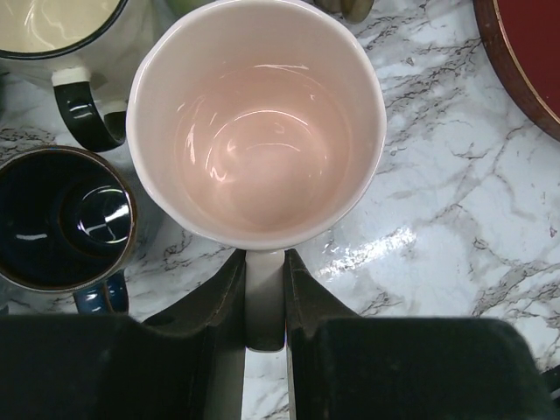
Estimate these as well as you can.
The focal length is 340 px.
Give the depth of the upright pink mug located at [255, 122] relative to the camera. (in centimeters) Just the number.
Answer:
15.6
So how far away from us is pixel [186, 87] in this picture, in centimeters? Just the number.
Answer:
12.7
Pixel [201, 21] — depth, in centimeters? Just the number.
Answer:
11.2
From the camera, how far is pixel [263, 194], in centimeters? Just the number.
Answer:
15.3
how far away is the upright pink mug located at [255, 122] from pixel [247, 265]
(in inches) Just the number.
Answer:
2.7
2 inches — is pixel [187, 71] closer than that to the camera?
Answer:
no
